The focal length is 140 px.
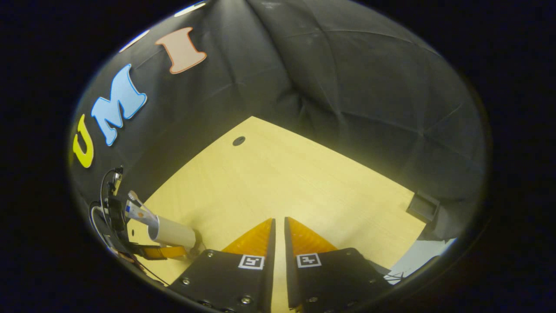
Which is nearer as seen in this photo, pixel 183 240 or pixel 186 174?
pixel 183 240

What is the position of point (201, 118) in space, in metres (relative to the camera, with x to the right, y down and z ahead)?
(-0.316, -0.252, 0.527)

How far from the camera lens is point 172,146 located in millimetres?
513

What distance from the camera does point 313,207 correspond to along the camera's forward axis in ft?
0.863

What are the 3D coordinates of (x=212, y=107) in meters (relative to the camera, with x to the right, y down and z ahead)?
(-0.269, -0.309, 0.523)

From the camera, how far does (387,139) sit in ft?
1.179

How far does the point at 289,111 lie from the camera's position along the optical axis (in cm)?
65.9

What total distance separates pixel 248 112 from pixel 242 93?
11.7cm

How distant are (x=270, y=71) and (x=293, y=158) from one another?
463 millimetres

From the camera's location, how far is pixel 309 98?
0.530 meters

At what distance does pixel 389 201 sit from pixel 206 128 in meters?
0.700

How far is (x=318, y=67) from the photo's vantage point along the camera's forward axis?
367 millimetres

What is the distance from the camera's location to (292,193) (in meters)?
0.303

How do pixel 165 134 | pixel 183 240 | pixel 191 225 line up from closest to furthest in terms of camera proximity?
pixel 183 240, pixel 191 225, pixel 165 134

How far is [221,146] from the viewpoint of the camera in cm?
57.1

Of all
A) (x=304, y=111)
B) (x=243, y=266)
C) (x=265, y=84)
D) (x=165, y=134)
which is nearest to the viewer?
(x=243, y=266)

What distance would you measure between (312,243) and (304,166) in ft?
0.869

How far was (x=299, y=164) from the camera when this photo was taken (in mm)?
352

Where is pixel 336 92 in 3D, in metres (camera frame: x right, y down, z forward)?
(0.218, -0.312, 0.404)

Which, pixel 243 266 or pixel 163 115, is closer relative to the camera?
pixel 243 266

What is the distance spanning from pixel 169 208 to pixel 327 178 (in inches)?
22.14

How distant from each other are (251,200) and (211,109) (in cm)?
48.0

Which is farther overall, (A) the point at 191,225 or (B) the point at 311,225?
(A) the point at 191,225
